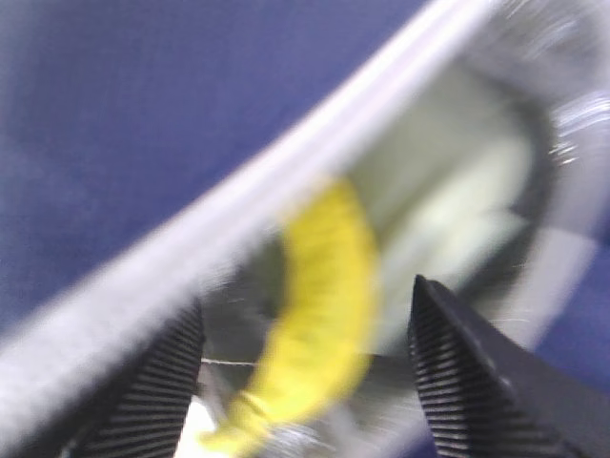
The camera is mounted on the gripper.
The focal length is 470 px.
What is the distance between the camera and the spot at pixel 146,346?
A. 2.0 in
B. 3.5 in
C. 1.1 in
B.

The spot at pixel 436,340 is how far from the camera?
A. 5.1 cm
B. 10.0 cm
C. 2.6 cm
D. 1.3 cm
B.

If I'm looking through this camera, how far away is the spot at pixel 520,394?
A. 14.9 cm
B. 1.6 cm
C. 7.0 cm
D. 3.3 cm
C.

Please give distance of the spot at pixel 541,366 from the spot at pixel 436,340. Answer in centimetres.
2.4 cm

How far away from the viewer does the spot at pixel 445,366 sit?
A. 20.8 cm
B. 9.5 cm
B.

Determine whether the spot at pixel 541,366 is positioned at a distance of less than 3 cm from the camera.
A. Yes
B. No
B.

